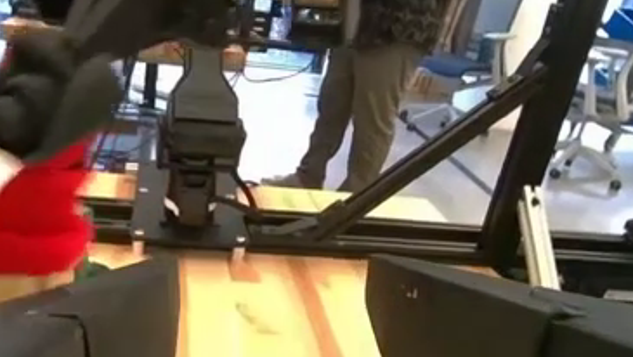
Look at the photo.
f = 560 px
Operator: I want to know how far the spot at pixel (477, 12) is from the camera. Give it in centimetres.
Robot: Its depth is about 392.1 cm.
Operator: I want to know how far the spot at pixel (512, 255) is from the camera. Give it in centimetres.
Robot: Its depth is about 67.9 cm.
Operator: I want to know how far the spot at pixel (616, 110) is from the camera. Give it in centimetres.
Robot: Its depth is about 378.7 cm.
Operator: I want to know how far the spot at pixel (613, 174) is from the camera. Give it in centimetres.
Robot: Its depth is about 377.0 cm.
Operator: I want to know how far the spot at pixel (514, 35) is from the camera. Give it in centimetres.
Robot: Its depth is about 374.4 cm.
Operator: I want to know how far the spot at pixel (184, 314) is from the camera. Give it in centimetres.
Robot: Its depth is about 48.9 cm.
